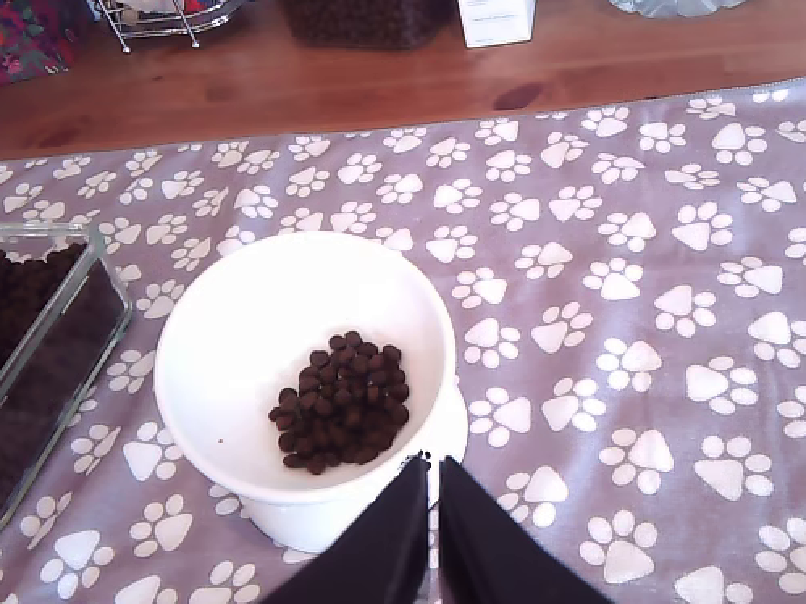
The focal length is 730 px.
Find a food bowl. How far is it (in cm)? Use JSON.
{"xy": [243, 330], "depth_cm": 35.2}
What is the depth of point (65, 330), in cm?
41.2
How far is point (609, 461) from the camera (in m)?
0.34
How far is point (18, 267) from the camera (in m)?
0.46
